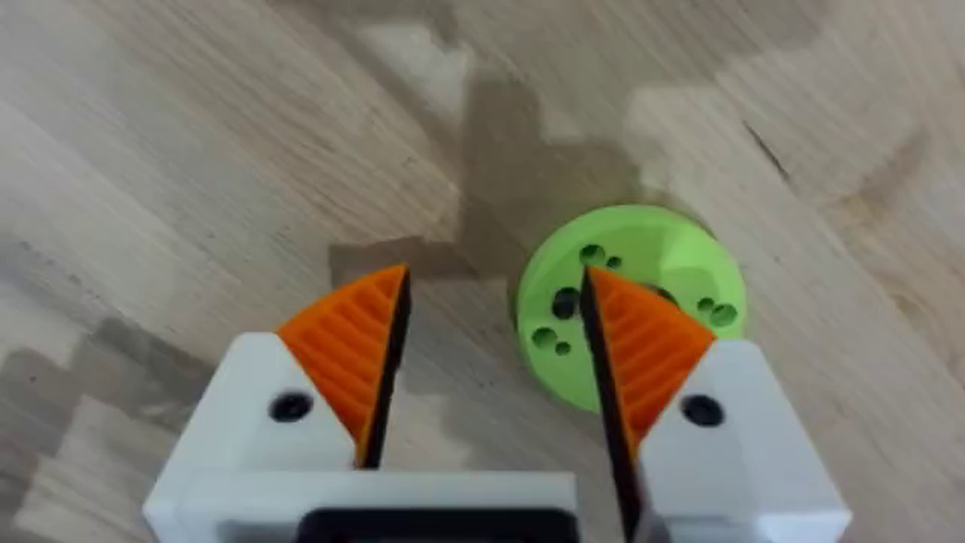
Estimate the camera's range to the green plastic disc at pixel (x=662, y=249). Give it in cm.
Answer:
20.3 centimetres
